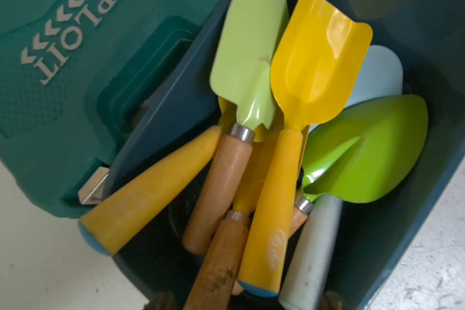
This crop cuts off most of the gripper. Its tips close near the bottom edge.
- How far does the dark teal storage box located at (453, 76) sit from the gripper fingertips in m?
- Roughly 0.186 meters
